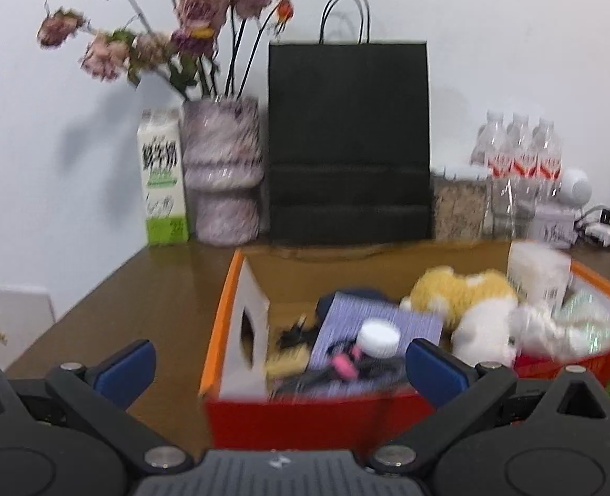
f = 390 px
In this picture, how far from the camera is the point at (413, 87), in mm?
The camera is separated from the point at (413, 87) by 565 millimeters.

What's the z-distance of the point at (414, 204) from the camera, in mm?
As far as I can tell, the point at (414, 204) is 619 millimeters from the camera.

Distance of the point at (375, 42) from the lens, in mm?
The scene depth at the point at (375, 42) is 554 millimeters.

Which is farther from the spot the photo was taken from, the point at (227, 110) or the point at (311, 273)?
When the point at (227, 110) and the point at (311, 273) are compared by camera distance, the farther is the point at (227, 110).

